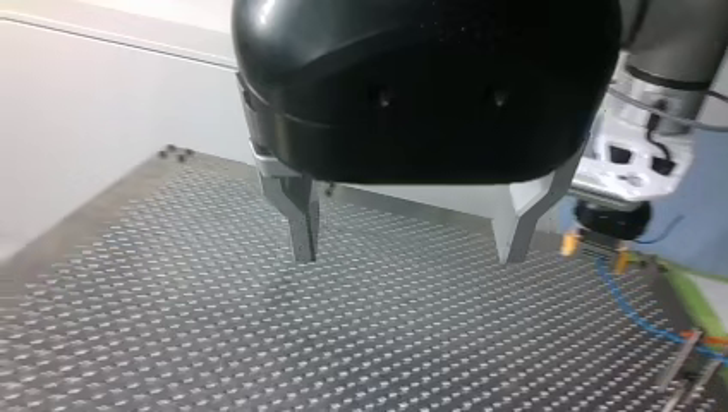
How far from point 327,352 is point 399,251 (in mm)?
229

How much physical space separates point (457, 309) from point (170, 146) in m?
0.555

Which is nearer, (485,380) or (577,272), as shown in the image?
(485,380)

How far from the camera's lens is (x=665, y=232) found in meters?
0.884

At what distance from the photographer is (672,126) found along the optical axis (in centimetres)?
44.1

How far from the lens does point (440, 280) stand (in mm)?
671

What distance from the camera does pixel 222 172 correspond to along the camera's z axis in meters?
0.824

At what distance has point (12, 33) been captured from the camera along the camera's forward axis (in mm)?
1349

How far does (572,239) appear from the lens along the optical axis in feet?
1.879

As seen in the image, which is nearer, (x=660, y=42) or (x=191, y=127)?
(x=660, y=42)

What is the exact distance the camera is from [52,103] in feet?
4.708

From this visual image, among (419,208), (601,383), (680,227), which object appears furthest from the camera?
(680,227)

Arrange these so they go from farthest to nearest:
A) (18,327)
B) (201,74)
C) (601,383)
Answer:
(201,74) > (601,383) > (18,327)

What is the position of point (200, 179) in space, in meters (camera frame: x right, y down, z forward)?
(-0.257, -0.065, 0.791)

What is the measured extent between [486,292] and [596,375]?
157 millimetres

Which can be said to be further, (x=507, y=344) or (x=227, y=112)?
(x=227, y=112)

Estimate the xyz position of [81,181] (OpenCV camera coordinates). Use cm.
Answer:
(-84.5, -12.1, 153.6)

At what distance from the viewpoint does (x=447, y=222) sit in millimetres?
816

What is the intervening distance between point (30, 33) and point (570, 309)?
1449 mm

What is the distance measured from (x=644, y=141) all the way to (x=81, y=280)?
22.04 inches

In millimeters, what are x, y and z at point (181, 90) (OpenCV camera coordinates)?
(-483, -338, 1339)

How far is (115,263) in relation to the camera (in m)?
0.583

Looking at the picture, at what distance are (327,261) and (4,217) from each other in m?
1.458
